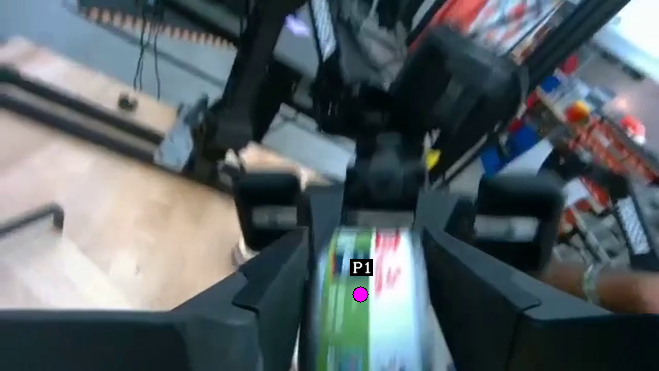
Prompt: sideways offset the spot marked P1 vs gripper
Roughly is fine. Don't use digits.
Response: left by three millimetres

